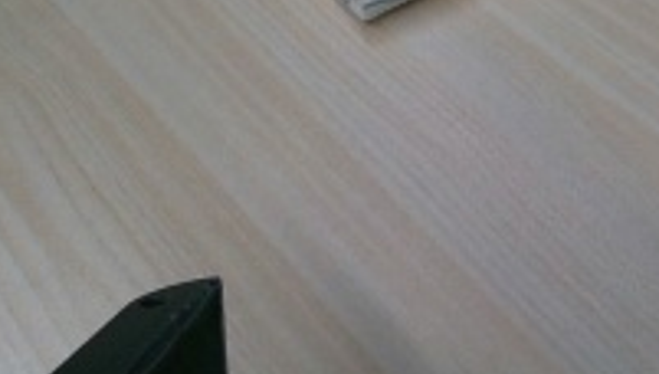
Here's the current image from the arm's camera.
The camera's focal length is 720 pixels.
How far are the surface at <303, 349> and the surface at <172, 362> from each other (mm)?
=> Best guess: 74 millimeters.
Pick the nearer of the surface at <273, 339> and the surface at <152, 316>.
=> I'd say the surface at <152, 316>.
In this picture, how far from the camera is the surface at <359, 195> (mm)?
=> 167 millimeters, roughly.
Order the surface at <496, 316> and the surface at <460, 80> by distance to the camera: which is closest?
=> That would be the surface at <496, 316>.
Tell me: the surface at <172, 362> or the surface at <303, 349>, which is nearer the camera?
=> The surface at <172, 362>, by the look of it.
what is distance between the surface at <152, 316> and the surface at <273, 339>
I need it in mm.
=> About 71 millimeters apart.
